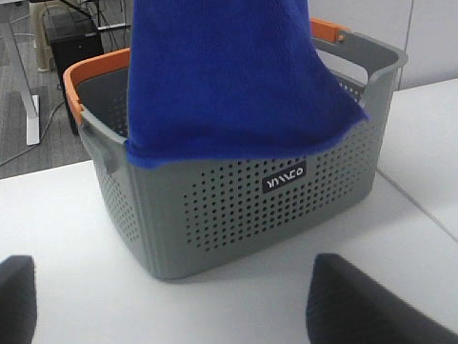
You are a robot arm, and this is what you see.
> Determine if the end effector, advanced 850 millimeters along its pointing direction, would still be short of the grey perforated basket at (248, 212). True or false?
False.
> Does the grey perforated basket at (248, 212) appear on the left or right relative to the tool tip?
Right.
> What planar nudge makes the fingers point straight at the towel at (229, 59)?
Right: 53 millimeters, then up: 14 millimeters.
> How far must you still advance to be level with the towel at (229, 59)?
291 millimeters.
